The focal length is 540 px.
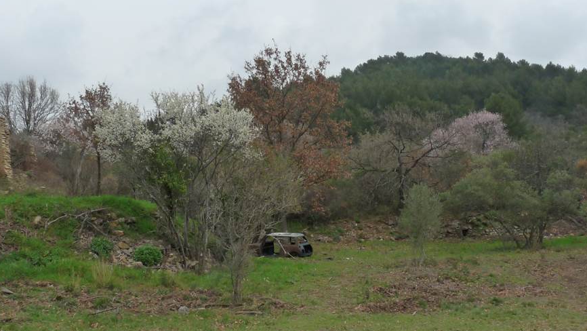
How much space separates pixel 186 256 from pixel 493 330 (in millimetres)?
11433

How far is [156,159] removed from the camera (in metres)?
18.2

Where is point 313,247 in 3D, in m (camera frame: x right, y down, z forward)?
(1.01, 4.09, 26.90)

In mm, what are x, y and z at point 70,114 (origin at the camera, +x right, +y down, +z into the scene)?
(-11944, -2755, 30307)

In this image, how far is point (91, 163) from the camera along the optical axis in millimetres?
31105

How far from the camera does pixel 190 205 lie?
18.7m

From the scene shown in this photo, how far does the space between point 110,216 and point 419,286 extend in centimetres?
1209

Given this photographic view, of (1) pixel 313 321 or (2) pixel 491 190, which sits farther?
(2) pixel 491 190

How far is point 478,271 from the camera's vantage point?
58.6ft

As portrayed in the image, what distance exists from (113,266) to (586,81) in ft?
231

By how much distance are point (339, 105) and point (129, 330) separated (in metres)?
21.8

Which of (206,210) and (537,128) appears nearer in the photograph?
(206,210)

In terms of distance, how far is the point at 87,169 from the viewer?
3020cm

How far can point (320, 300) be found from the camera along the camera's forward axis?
14.1 m

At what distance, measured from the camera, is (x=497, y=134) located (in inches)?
1838

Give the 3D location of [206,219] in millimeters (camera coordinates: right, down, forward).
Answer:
(-2776, 1732, 17697)

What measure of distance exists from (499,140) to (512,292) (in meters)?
33.8

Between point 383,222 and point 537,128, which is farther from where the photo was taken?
point 537,128

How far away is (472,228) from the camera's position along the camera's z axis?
103ft

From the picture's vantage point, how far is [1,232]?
688 inches

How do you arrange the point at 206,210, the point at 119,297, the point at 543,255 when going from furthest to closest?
the point at 543,255
the point at 206,210
the point at 119,297

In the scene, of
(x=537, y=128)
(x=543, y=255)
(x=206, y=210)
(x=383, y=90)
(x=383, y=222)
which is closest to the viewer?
(x=206, y=210)

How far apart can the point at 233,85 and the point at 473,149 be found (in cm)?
2292
